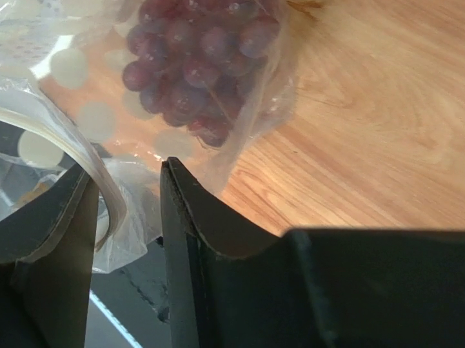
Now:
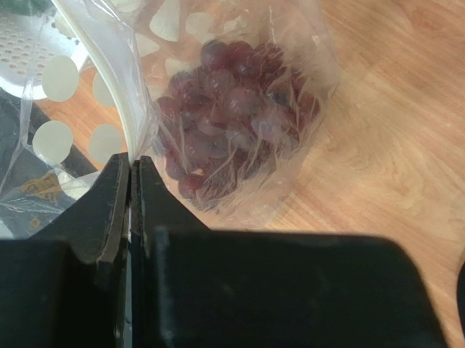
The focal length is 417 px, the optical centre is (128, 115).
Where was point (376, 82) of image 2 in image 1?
[391, 27]
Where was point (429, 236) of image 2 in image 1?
[462, 191]
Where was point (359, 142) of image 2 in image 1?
[376, 95]
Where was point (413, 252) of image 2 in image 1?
[445, 210]
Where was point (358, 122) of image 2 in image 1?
[374, 73]
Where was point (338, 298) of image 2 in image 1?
on the gripper
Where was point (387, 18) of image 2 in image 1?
out of view
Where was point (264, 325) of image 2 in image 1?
on the gripper
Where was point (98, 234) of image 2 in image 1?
on the gripper
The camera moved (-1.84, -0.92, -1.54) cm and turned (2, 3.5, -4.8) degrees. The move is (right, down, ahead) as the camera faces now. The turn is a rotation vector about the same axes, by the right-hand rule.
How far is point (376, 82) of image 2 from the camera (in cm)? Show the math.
Match in image 1: (391, 27)
Lens distortion: small
Corrected for the turn = (391, 27) rotated by (-2, -3.5, 4.8) degrees = (361, 65)
Parallax in y = 65 - 82 = -17 px
Pixels from centre = 65 - 115 = -50 px
Depth = (focal length * move down - pixels from centre * move ahead) / parallax = (417 * (-0.92) - (-50) * (-1.54)) / (-17) = (-383.64 - 77) / (-17) = -460.64 / (-17) = 27.1 cm
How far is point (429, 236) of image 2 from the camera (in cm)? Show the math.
Match in image 1: (462, 191)
Lens distortion: small
Corrected for the turn = (462, 191) rotated by (-2, -3.5, 4.8) degrees = (417, 228)
Parallax in x = 417 - 429 = -12 px
Pixels from centre = 417 - 128 = 289 px
Depth = (focal length * move right - pixels from centre * move ahead) / parallax = (417 * (-1.84) - 289 * (-1.54)) / (-12) = (-767.28 - (-445.06)) / (-12) = -322.22 / (-12) = 26.9 cm
